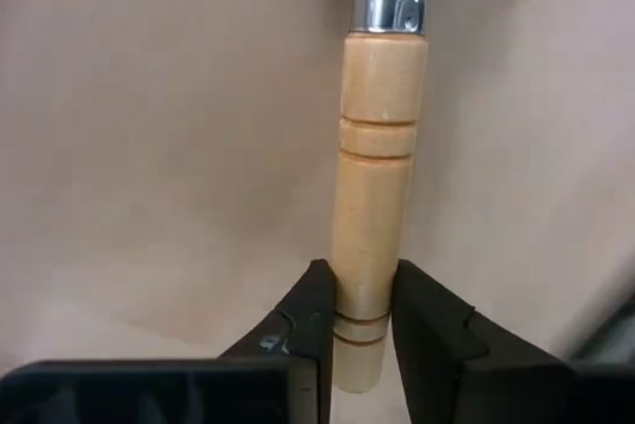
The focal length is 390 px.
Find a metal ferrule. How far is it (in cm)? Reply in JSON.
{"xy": [384, 13], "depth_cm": 7.2}
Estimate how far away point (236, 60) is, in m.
0.087
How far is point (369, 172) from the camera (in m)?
0.081
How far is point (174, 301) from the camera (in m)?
0.109
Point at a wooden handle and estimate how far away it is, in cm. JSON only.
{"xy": [384, 56], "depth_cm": 7.2}
